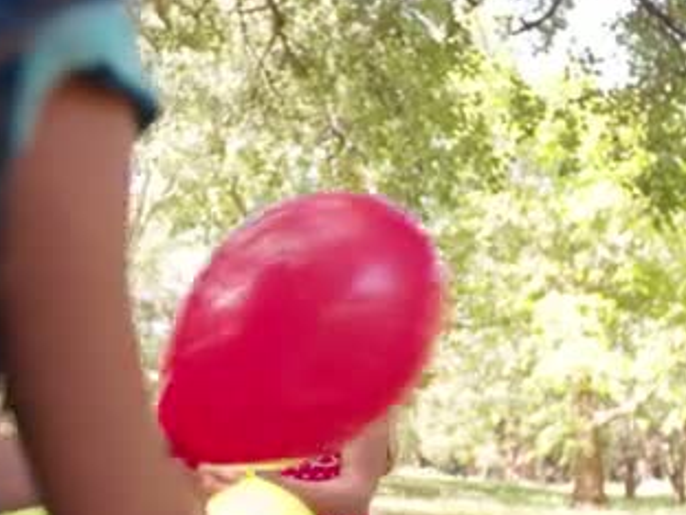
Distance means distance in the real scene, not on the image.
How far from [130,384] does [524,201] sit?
20135mm

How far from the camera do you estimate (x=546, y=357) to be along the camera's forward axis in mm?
21173

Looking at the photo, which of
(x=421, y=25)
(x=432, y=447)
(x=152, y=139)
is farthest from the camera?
(x=432, y=447)

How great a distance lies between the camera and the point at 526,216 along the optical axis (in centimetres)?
2109

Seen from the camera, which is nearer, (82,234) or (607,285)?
(82,234)

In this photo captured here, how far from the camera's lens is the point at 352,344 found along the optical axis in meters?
1.48

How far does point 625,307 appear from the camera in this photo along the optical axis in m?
16.3

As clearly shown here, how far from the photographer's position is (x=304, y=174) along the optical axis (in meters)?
9.66

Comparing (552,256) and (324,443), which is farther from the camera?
(552,256)

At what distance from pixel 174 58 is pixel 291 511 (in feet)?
29.1

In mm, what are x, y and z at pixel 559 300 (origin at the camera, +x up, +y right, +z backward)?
(-684, 3455, -20520)

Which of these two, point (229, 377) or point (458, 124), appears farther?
point (458, 124)

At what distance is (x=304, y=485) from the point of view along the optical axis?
9.64ft

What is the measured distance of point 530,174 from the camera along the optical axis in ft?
68.5

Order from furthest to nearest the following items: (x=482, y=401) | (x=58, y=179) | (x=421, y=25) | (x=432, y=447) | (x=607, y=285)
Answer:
1. (x=432, y=447)
2. (x=482, y=401)
3. (x=607, y=285)
4. (x=421, y=25)
5. (x=58, y=179)

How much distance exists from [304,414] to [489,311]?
64.1 feet

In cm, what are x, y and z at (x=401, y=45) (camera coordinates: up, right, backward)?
(134, 37, -816)

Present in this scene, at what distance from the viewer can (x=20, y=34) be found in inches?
24.8

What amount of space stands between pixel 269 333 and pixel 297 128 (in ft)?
25.4

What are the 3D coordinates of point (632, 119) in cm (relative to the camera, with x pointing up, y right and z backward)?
(85, 178, -792)

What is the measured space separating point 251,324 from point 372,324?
14 cm

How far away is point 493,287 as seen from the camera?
20.8 metres

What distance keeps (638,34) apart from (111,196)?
7.45 m
